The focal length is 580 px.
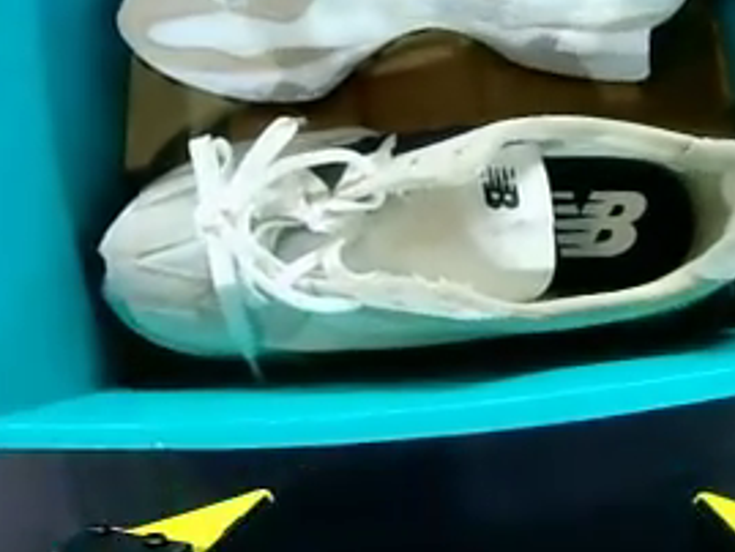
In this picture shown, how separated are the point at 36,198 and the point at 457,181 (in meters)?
0.19

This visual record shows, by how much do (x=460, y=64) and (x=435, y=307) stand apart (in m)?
0.17

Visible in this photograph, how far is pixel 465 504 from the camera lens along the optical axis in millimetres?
283

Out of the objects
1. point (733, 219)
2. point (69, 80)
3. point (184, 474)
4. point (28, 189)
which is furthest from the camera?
point (184, 474)

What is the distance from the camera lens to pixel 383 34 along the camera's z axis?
23.3cm

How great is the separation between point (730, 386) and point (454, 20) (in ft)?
0.58

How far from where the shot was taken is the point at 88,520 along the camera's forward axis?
319 millimetres

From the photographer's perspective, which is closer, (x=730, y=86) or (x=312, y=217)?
(x=312, y=217)

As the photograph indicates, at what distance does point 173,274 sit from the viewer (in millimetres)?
234

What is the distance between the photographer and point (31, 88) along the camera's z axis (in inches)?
9.02

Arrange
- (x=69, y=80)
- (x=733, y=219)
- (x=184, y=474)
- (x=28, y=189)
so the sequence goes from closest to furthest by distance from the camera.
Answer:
(x=733, y=219) < (x=28, y=189) < (x=69, y=80) < (x=184, y=474)

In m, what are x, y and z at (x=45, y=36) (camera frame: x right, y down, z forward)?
(-0.166, -0.116, 0.236)

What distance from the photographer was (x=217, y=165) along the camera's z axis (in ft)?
0.75

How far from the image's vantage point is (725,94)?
263 millimetres

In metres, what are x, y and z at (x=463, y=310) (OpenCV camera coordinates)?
(0.029, 0.011, 0.175)

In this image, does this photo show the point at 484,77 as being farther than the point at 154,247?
Yes

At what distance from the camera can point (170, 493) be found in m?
0.31

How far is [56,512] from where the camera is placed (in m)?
0.32

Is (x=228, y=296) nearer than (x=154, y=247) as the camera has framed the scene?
Yes

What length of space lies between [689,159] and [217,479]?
0.28 metres

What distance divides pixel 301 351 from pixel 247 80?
0.450 feet

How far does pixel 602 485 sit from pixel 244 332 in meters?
0.20

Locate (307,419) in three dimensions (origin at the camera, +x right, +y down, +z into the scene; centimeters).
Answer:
(-1.8, 4.0, 15.7)
